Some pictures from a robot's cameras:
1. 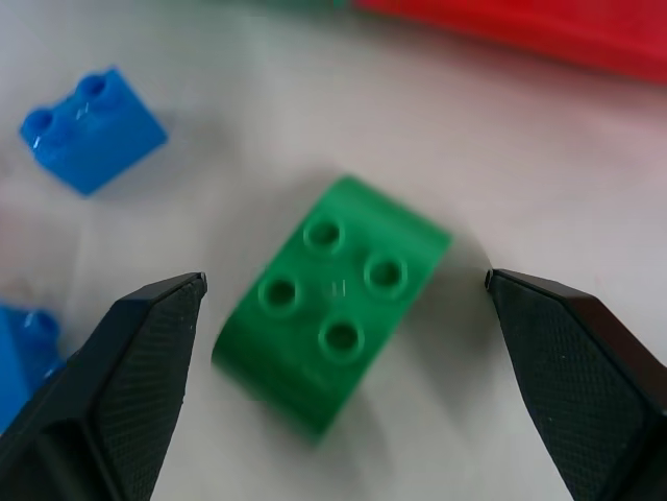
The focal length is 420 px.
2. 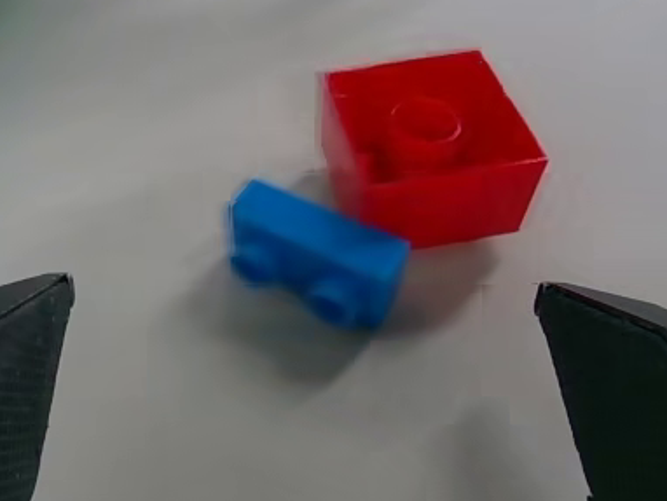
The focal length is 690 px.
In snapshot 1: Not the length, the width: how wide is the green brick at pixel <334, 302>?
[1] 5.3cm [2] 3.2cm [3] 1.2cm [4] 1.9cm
[2]

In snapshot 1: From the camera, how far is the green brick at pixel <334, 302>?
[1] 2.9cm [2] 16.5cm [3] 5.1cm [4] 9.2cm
[4]

